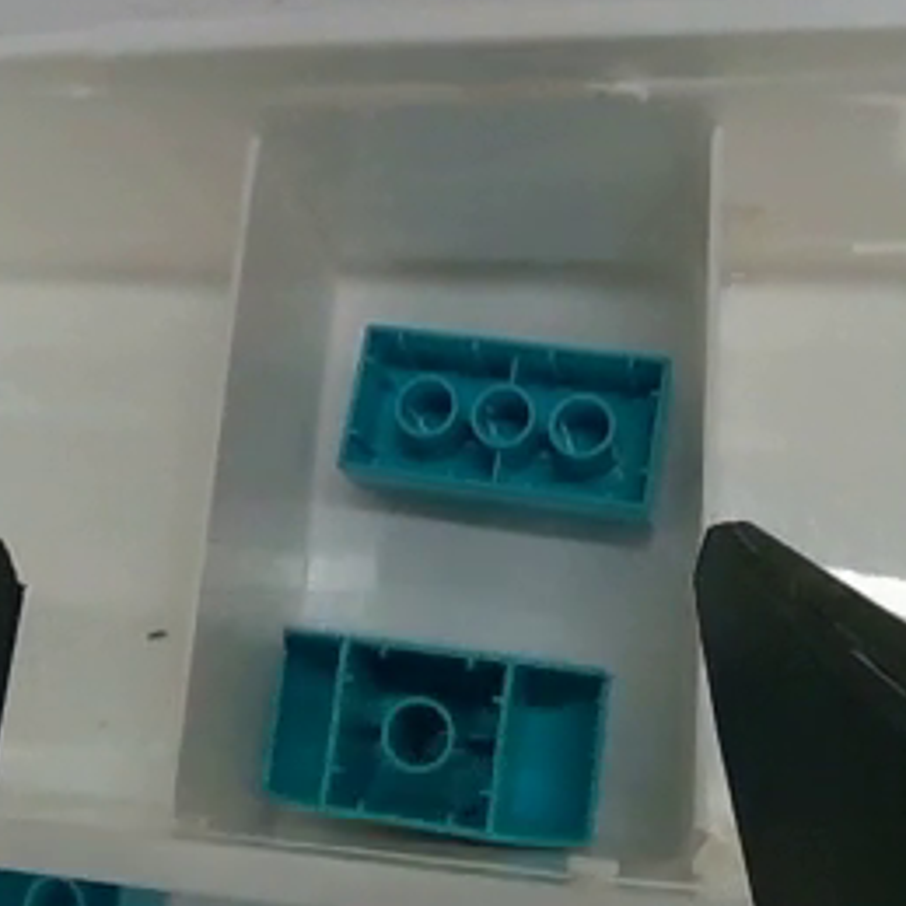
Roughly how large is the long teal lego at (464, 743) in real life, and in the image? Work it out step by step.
True size ≈ 5.9 cm
Opposite edges: (276, 717), (598, 763)
Size in the image = √((598 − 276)² + (763 − 717)²) = 325 px
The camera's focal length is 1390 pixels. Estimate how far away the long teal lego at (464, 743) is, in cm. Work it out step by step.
Depth = focal length × true size / size in the image = 1390 × 5.9 / 325 = 25.2 cm
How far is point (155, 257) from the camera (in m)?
0.326
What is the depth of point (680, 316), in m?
0.293
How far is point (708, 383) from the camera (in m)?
0.231
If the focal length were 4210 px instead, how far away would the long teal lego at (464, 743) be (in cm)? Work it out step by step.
Depth = focal length × true size / size in the image = 4210 × 5.9 / 325 = 76.4 cm
